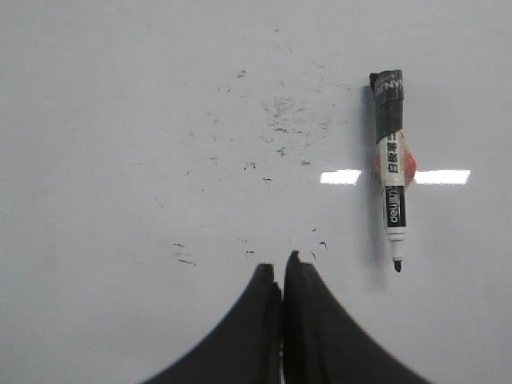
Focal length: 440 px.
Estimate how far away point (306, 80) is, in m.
0.33
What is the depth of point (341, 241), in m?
0.33
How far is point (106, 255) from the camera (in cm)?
32.7
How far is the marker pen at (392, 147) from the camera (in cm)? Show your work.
Real size ≈ 12.1 cm
Edges: (385, 71), (402, 244)
Apparent size = √((402 − 385)² + (244 − 71)²) = 174 px
Distance = focal length × real size ÷ apparent size = 440 × 12.1 ÷ 174 = 30.6 cm
